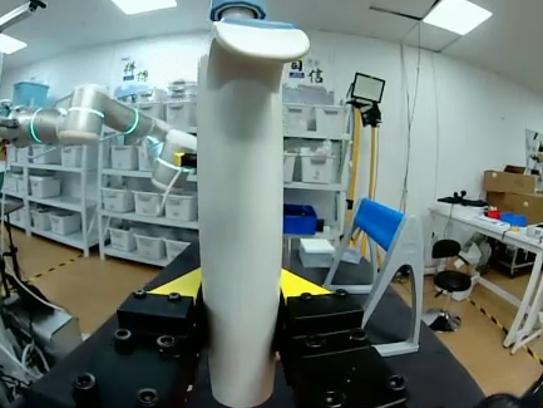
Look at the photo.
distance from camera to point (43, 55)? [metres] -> 2.358 m
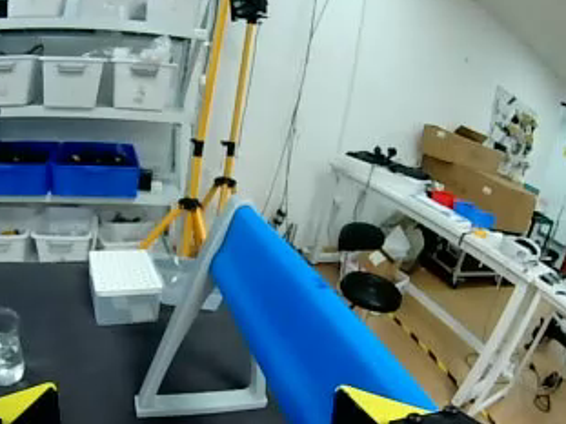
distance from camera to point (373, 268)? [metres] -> 2.272 m
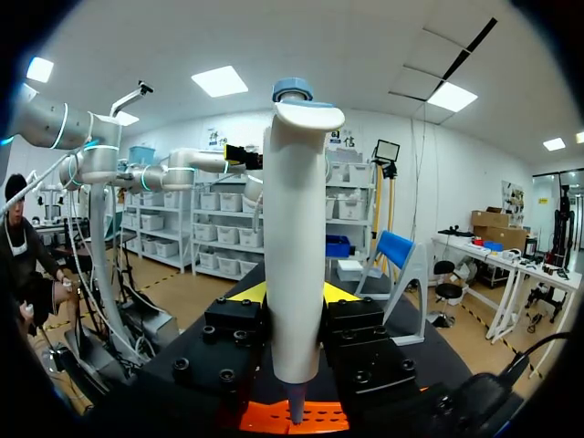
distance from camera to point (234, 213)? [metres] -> 2.303 m
